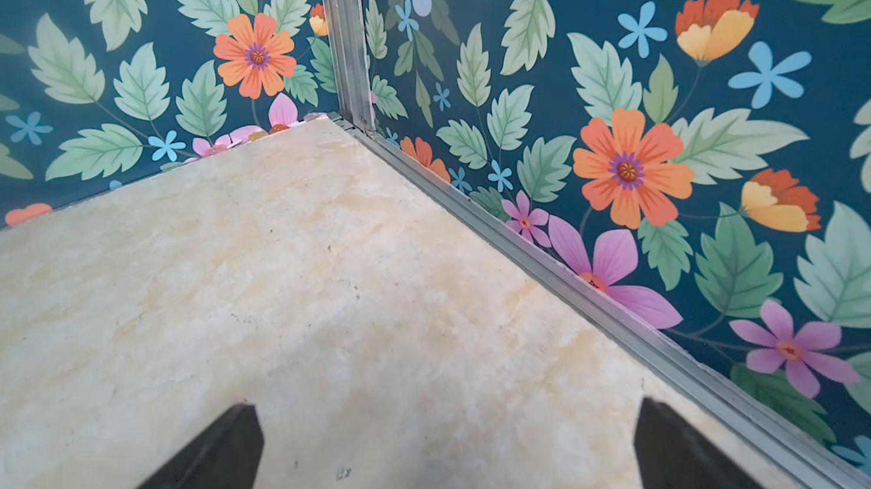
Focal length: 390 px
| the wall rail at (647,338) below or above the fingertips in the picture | above |
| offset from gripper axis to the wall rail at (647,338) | 15 centimetres right, 12 centimetres down |
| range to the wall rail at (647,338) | 28 centimetres |
